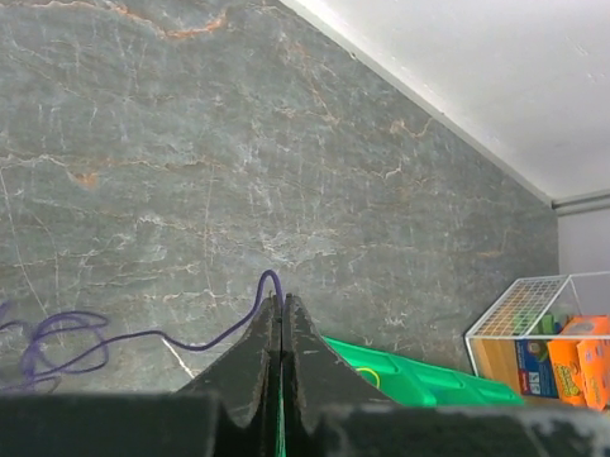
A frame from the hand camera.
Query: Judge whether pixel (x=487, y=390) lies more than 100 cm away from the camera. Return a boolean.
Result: false
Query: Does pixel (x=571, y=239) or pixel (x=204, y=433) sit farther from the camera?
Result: pixel (x=571, y=239)
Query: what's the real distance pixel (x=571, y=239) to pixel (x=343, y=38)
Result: ~63.0 cm
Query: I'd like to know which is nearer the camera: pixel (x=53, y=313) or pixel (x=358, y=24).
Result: pixel (x=53, y=313)
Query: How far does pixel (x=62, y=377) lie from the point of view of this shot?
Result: ~33.0 cm
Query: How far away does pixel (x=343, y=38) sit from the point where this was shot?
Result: ~59.8 cm
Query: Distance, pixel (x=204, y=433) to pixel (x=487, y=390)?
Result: ~64.6 cm
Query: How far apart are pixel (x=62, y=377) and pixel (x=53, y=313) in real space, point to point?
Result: ~4.5 cm
